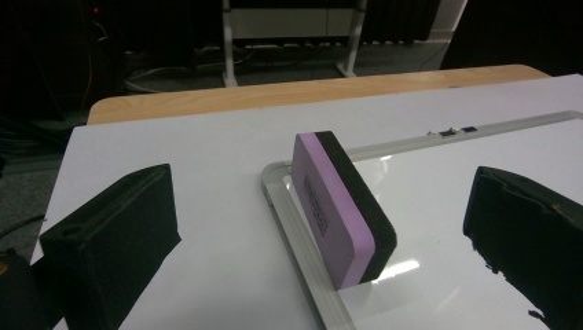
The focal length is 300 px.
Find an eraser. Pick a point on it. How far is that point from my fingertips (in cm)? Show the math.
Where the fingertips would meet: at (317, 185), depth ≈ 11.4 cm
Eraser: at (355, 237), depth ≈ 16.2 cm
Forward = object depth − fingertip depth = 16.2 − 11.4 = 4.8 cm
Right of the fingertips ≈ 2.5 cm
Down from the fingertips ≈ 3.1 cm
Straight-line distance = √(forward² + right² + down²) = √(4.8² + 2.5² + 3.1²) = 6.2 cm
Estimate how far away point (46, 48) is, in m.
1.10
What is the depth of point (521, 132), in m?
0.35
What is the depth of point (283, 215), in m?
0.23
